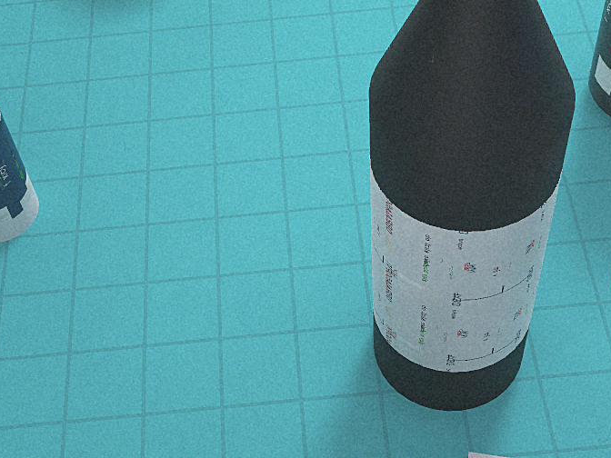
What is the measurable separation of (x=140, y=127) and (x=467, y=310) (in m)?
0.278

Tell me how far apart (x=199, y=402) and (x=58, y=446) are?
7.2 cm

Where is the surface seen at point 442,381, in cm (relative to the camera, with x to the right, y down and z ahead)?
(6.4, 7.1, 49.9)

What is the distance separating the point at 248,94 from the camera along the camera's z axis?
657 mm

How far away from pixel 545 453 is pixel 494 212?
16.6 centimetres

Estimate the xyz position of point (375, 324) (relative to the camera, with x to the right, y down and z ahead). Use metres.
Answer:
(0.034, 0.046, 0.512)

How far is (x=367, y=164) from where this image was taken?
61.8cm

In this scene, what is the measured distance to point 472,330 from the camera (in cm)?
46.1

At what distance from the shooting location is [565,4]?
0.687 m

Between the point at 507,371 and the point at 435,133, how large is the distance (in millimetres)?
181

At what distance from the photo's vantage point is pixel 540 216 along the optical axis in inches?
16.26

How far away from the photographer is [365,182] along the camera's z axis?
2.005 ft

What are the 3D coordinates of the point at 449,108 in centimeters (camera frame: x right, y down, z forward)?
(4.9, -4.1, 36.3)

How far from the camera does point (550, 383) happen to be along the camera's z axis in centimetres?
52.9

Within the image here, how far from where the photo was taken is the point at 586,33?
0.671 meters

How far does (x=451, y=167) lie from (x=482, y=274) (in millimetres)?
69

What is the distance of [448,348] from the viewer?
1.555ft
